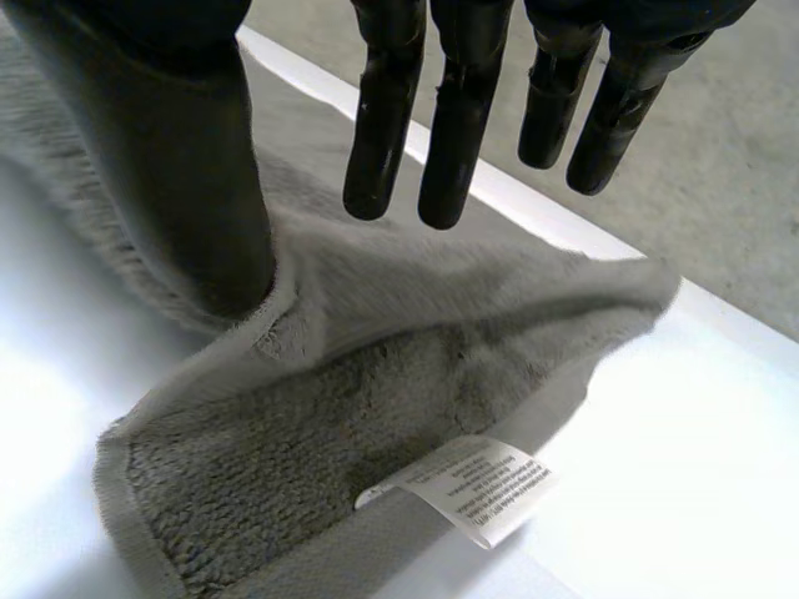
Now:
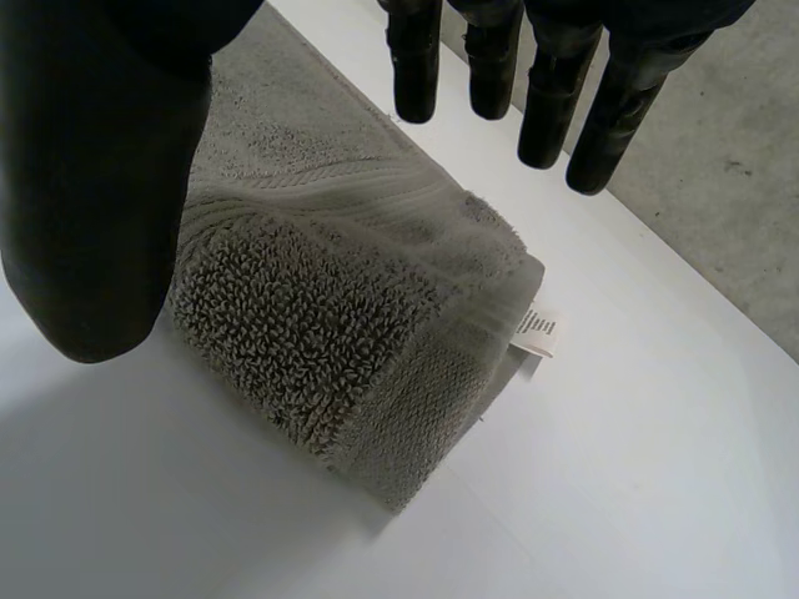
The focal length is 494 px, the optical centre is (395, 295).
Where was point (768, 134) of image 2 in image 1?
out of view
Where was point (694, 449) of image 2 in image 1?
out of view
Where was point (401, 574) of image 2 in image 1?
out of view
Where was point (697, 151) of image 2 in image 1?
[757, 219]
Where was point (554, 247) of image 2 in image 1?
[673, 364]
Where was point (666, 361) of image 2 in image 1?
out of view
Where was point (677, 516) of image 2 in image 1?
out of view
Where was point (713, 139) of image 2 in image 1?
[771, 205]
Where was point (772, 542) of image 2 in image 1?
out of view
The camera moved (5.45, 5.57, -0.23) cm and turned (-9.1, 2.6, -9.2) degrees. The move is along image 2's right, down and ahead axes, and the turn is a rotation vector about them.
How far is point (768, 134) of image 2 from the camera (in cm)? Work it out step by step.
Same point in image 1: out of view, so can't triangulate
Estimated depth ~ 51.5 cm
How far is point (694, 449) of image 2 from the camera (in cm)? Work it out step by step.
Same point in image 1: out of view, so can't triangulate
Estimated depth ~ 25.2 cm
